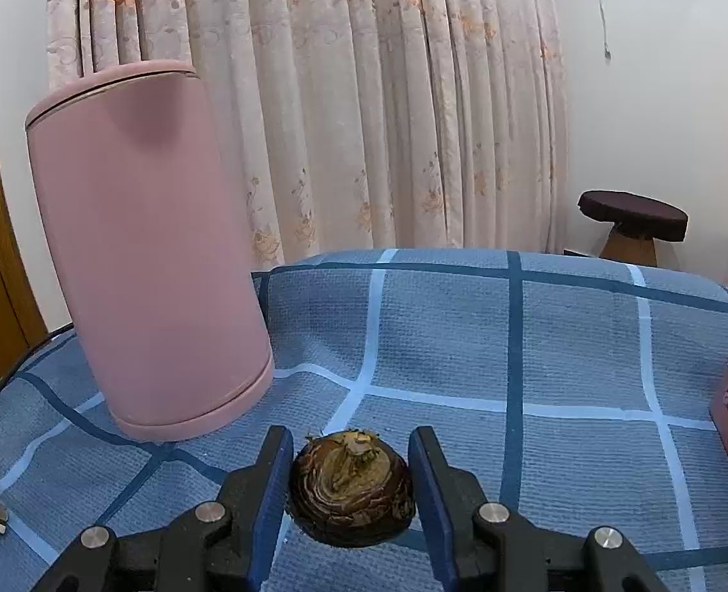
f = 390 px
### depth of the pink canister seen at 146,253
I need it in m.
I'd say 0.187 m.

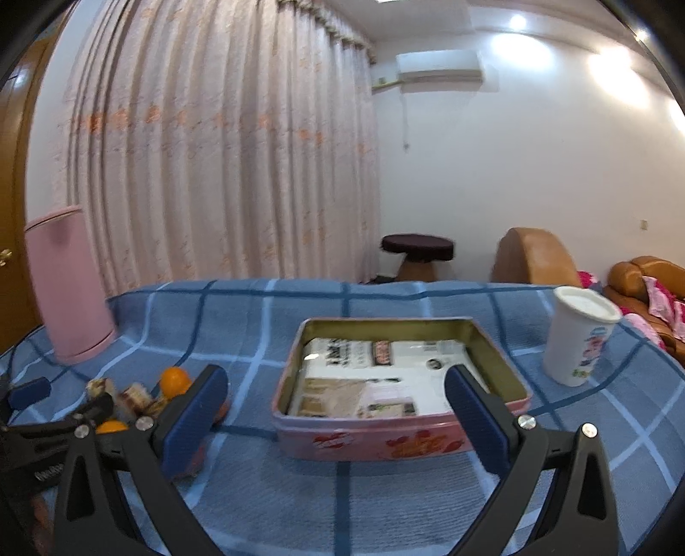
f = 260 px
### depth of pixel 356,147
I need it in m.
I'd say 1.988 m.

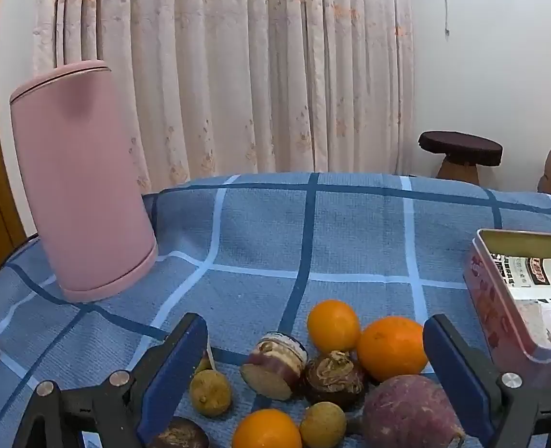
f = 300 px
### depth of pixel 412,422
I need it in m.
I'd say 0.093 m.

